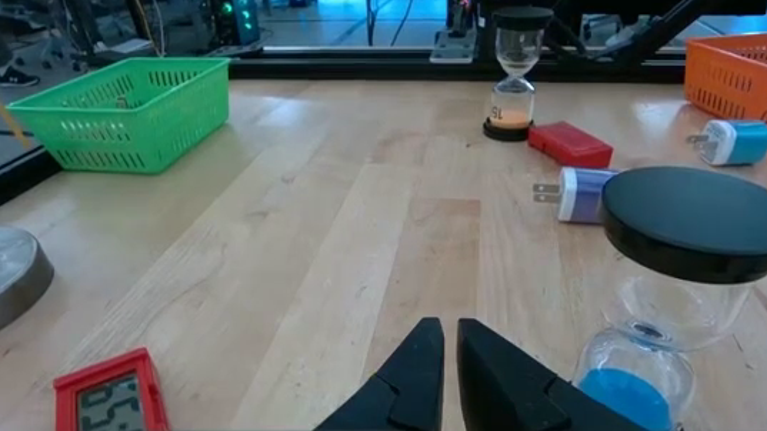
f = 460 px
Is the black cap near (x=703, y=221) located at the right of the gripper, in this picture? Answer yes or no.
Yes.
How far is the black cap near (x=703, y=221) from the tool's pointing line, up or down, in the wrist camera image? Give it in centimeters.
2.5 centimeters up.
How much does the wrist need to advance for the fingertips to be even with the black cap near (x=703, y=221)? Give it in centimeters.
Approx. 1.0 centimeters.
